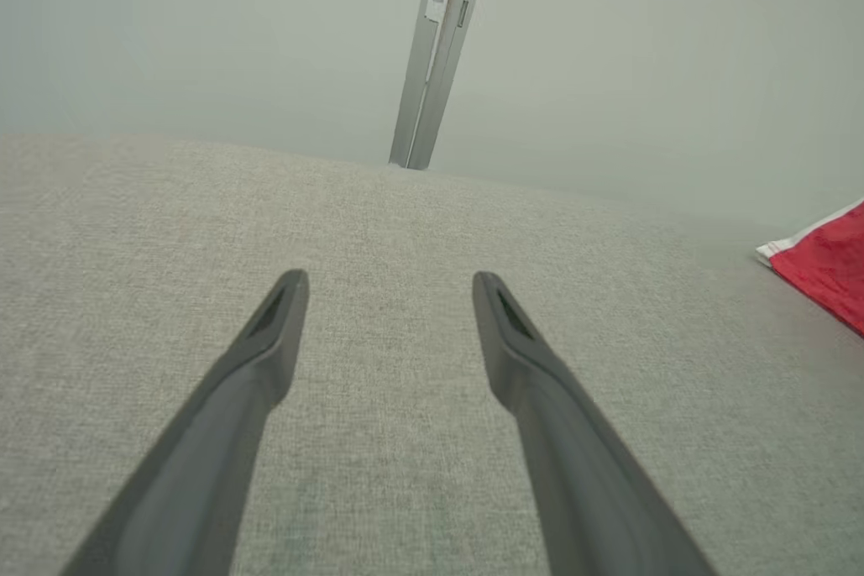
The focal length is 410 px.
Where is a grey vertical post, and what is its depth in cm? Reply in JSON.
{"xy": [440, 69], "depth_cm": 63.0}
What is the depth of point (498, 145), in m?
0.71
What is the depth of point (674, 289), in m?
0.29
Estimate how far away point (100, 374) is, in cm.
17.0
